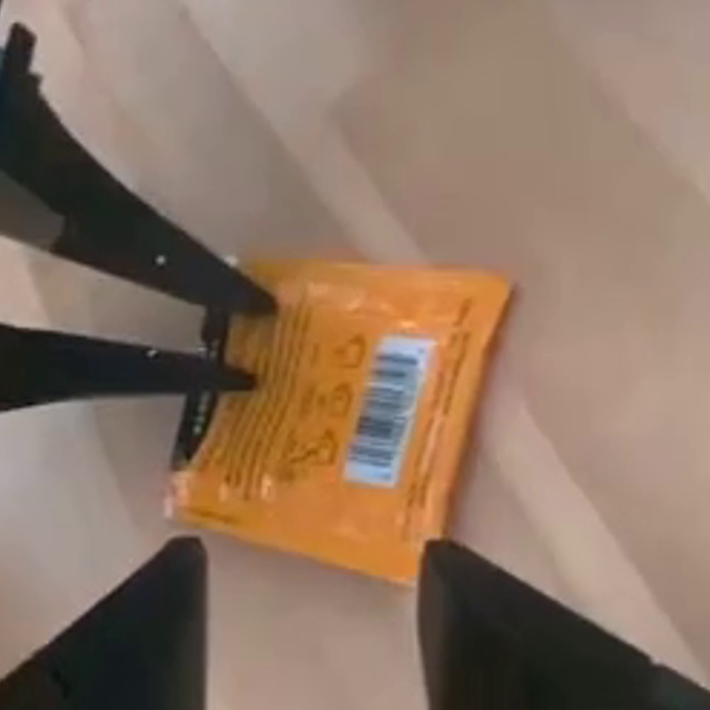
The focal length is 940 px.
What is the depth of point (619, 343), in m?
0.17
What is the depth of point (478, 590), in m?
0.09
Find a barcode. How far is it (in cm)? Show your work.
Location: (400, 357)
Endpoints: (368, 483), (409, 340)
Apparent size = √((409 - 368)² + (483 - 340)²) = 149 px
True size ≈ 3.0 cm
Depth = focal length × true size / apparent size = 940 × 3.0 / 149 = 18.9 cm
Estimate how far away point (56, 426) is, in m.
0.25
